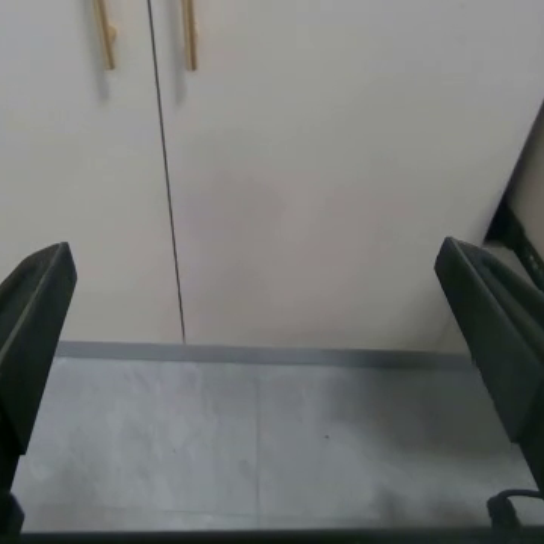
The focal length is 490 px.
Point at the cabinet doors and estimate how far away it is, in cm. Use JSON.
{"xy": [192, 166], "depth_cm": 58.1}
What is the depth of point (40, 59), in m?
0.497
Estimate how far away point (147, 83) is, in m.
0.513
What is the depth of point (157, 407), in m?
0.851
